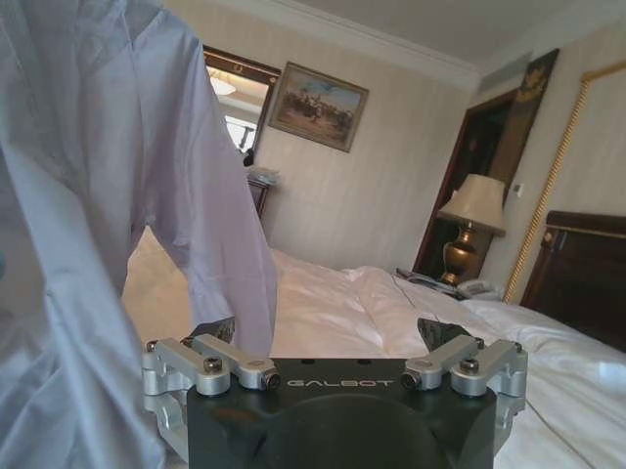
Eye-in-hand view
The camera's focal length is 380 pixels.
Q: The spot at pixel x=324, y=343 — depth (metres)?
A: Approximately 0.78 m.
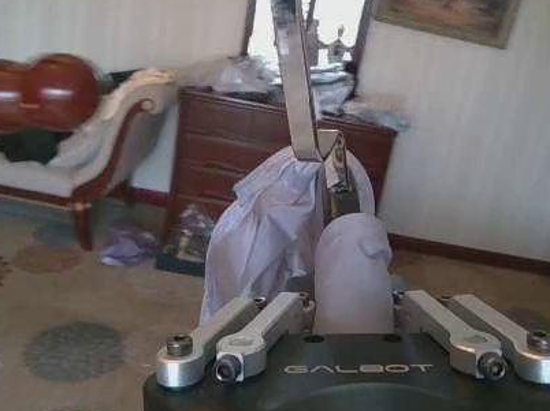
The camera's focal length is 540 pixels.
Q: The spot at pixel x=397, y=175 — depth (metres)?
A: Approximately 3.46 m.
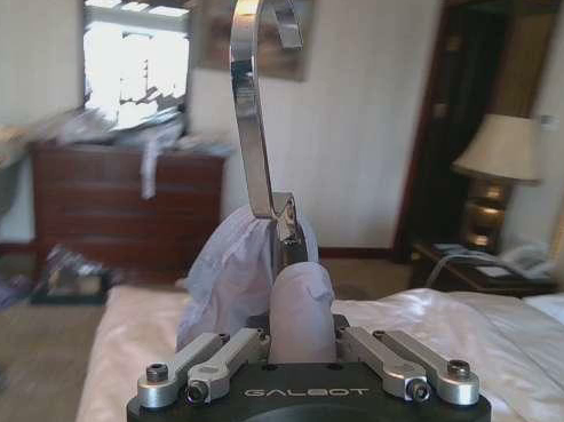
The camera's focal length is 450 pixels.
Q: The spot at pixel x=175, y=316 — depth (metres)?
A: Approximately 1.42 m.
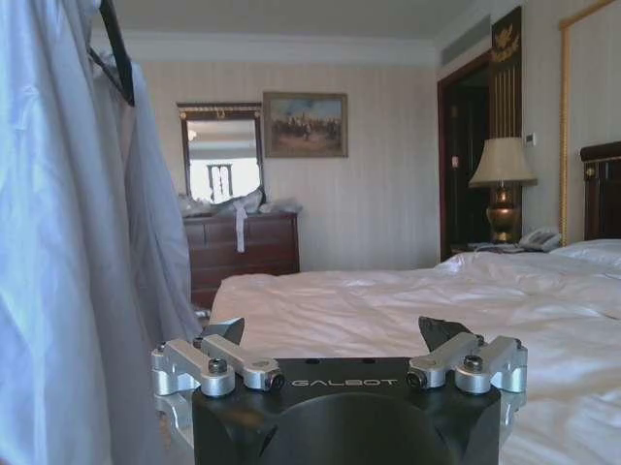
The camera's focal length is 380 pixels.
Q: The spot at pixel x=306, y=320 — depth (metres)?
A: Approximately 1.11 m.
